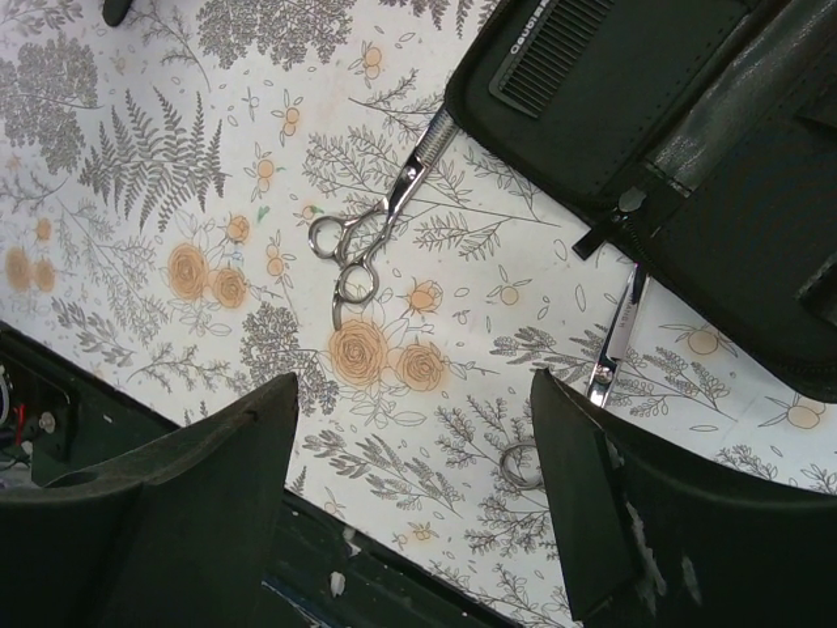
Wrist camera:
Is the scissors at [615, 347] beyond where the jaws end up after a 10 cm advance along their pointing direction? (Y/N) N
In the left-right direction, how far is the black case at [699, 104] from the fingers? Round it. right 11 cm
In the direction the fingers point, how far is the narrow black comb ahead of the jaws? Round it. 16 cm
